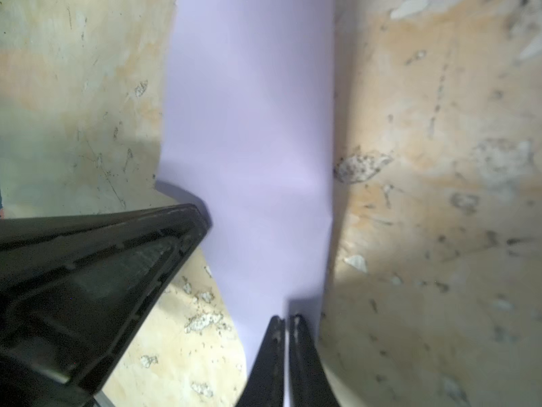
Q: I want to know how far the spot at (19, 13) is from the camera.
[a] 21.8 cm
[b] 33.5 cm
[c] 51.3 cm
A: a
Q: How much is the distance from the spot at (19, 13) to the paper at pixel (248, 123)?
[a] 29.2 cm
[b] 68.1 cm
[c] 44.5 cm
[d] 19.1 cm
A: a
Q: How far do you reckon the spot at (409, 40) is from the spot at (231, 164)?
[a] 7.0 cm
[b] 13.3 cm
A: a
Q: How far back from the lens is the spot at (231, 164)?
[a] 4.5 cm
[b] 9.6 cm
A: b
